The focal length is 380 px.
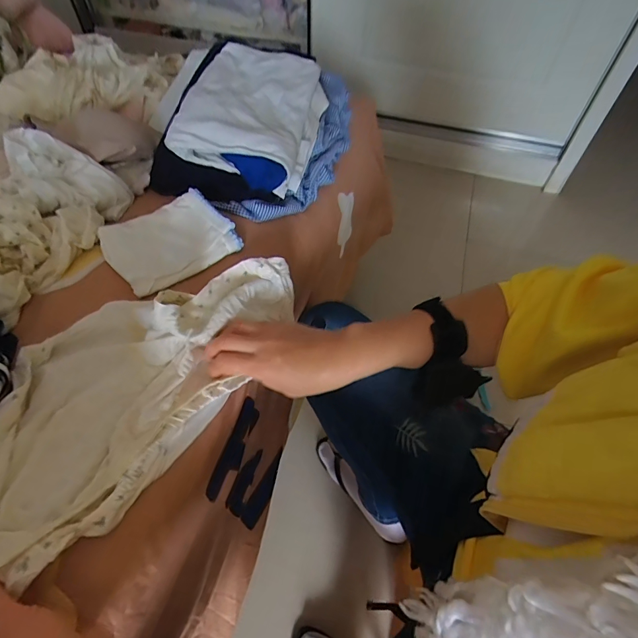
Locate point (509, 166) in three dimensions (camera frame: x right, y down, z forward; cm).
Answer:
(64.3, -51.4, 129.8)

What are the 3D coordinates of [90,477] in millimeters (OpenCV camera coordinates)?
(-191, 132, 321)

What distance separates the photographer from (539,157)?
4.179ft

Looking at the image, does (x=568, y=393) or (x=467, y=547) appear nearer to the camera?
(x=568, y=393)

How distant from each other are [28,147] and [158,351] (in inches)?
11.29

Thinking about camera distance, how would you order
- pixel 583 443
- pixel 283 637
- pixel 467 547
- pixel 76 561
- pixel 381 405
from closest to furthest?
pixel 583 443, pixel 76 561, pixel 467 547, pixel 381 405, pixel 283 637

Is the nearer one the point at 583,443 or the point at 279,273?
the point at 583,443

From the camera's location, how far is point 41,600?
0.280 metres

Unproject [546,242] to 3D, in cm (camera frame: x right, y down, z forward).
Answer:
(106.9, -36.1, 180.7)

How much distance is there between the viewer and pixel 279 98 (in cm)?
54.1

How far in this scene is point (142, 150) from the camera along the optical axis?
534 millimetres

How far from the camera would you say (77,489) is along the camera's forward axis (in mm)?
315

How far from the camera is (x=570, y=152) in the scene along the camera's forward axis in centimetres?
131.7

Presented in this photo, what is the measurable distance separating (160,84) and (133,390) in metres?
0.542

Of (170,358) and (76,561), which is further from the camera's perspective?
(170,358)

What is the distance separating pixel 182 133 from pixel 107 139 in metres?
0.099

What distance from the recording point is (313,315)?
52.8 centimetres

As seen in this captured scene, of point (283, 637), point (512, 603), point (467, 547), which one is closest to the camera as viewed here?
point (512, 603)

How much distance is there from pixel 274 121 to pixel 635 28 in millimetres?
1284

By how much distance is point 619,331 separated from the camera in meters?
0.251

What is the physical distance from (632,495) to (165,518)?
1.117 feet

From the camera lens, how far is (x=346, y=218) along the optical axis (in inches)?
25.72

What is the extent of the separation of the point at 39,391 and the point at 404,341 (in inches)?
13.63
